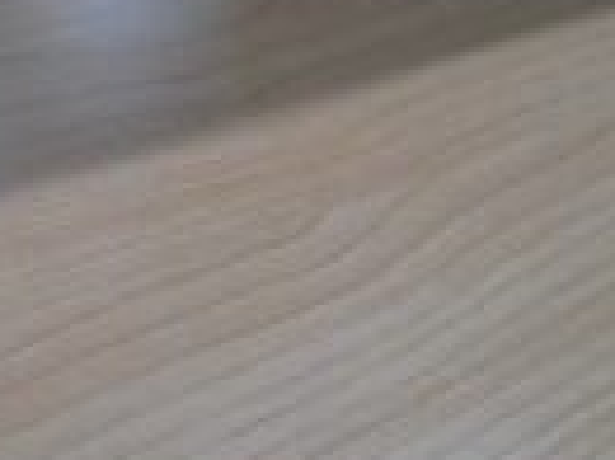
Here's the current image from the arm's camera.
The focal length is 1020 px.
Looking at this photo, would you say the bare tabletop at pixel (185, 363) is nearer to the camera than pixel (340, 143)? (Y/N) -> Y
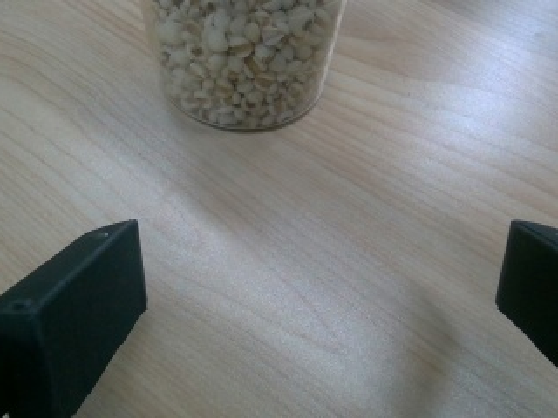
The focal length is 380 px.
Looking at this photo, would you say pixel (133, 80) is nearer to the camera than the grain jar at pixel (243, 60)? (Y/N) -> N
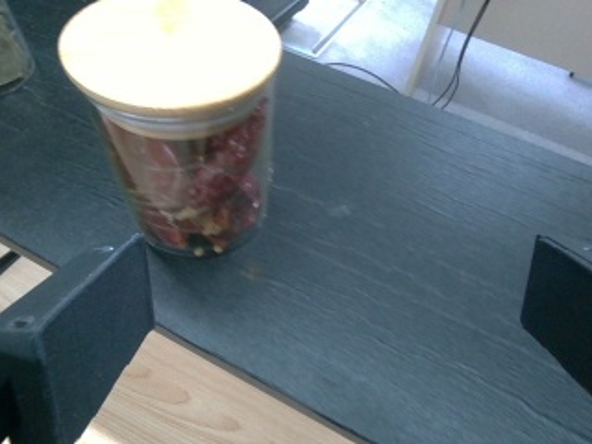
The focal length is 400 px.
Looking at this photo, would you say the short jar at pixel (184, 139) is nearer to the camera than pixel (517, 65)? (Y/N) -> Y
